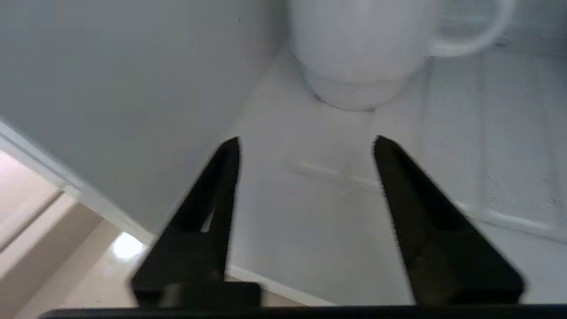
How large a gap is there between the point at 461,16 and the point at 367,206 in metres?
0.164

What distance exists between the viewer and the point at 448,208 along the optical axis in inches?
3.61

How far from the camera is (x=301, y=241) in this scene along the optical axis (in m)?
0.138

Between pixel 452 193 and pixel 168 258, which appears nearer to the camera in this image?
pixel 168 258

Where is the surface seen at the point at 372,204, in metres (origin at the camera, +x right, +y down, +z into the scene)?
(0.044, 0.021, 0.143)

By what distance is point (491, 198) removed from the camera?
0.137m

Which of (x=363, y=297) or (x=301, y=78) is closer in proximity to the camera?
(x=363, y=297)

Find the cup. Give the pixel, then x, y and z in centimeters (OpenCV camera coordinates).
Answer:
(363, 48), at (3.8, -5.4, 14.0)

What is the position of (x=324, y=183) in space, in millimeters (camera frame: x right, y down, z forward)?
(21, 12, 153)

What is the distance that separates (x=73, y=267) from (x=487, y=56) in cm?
31.4

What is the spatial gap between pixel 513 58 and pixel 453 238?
0.556 ft

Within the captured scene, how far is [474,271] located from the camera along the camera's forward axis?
7.3 centimetres

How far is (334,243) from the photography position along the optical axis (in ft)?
0.445

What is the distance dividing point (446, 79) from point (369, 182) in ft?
0.309

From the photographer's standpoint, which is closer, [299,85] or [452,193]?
[452,193]

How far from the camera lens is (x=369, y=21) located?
12.9cm

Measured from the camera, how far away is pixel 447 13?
21.0 centimetres

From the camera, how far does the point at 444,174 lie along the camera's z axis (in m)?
0.147
